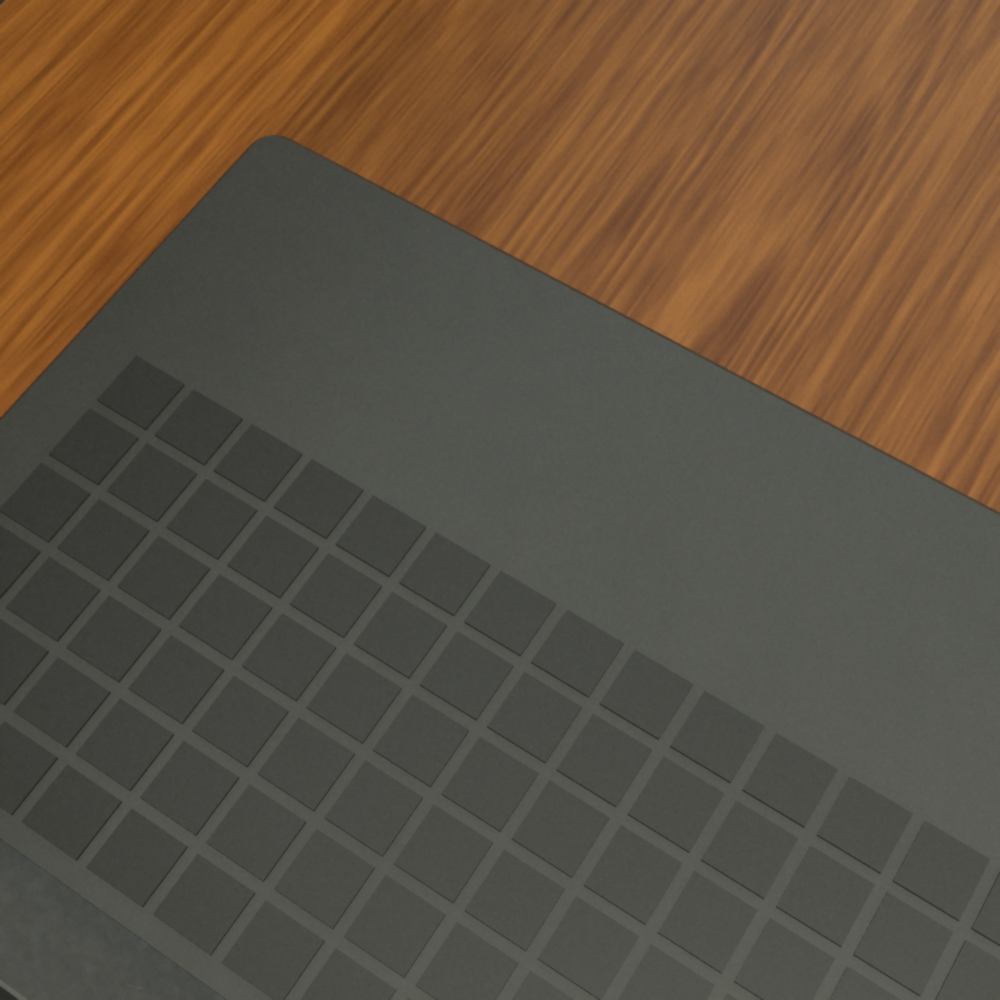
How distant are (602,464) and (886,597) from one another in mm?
77

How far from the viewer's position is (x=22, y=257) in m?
0.437

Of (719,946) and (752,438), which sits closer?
(719,946)

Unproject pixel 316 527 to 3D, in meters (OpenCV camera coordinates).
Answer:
(-0.045, 0.007, 0.383)

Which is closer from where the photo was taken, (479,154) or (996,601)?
(996,601)

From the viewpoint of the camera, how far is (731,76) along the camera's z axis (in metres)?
0.466

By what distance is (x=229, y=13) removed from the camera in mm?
479

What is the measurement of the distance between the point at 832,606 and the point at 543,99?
0.183 meters

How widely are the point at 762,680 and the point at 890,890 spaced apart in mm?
55

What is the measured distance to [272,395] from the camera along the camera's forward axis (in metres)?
0.402

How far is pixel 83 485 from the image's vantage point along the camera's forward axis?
1.281ft

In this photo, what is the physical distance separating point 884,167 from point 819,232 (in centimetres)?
3.1

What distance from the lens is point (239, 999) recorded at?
0.333m

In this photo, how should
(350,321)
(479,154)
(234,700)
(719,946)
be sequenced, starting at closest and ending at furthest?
(719,946), (234,700), (350,321), (479,154)

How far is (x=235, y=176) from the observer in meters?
0.435

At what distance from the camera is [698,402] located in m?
0.400

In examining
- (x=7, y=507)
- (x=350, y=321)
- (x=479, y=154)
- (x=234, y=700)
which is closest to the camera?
(x=234, y=700)

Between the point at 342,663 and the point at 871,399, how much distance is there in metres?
0.159

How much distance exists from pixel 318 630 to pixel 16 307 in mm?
136

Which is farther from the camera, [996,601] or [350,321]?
[350,321]

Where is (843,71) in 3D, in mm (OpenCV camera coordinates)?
(103, -129, 466)

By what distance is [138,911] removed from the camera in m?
0.342

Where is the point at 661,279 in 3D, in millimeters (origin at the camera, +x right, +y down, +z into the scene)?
(45, -61, 432)
